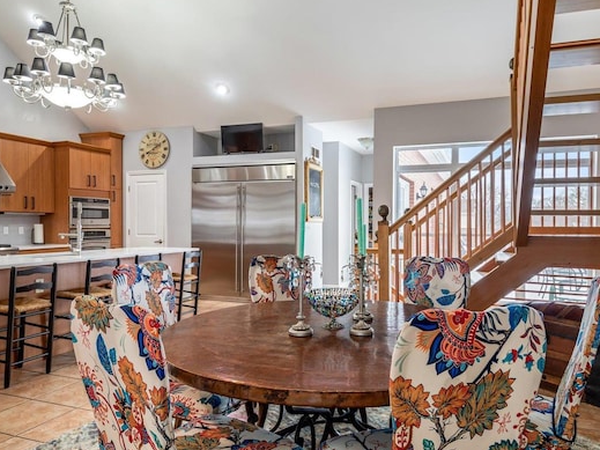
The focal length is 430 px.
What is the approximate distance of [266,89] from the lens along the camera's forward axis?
5.85m

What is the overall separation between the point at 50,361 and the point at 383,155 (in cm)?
428

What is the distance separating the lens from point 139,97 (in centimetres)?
642

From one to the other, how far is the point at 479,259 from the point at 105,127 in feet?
20.9

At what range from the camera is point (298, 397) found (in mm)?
1142

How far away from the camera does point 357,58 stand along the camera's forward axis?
196 inches

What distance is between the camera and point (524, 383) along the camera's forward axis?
960 mm

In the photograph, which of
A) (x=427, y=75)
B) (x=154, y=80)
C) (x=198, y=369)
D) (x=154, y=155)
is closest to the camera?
(x=198, y=369)

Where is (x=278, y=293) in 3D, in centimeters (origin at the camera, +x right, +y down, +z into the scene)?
(-14, 45, 286)

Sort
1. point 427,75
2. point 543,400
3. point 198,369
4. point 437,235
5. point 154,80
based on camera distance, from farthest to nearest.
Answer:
1. point 154,80
2. point 427,75
3. point 437,235
4. point 543,400
5. point 198,369

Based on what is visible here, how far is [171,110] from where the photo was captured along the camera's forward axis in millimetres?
6601

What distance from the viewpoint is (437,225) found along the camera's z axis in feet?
12.0

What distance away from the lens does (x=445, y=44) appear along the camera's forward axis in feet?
15.0

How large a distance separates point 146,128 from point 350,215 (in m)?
4.13

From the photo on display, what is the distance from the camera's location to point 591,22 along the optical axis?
4.09m

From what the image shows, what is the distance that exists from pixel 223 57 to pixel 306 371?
492 centimetres

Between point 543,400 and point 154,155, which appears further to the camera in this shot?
point 154,155

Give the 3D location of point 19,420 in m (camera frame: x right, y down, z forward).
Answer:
(-1.68, 1.17, 2.68)

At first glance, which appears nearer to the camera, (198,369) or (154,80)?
(198,369)

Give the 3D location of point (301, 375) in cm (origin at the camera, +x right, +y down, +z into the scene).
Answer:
(0, 44, 125)

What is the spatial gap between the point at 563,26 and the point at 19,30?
21.0 ft

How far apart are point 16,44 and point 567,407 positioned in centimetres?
719
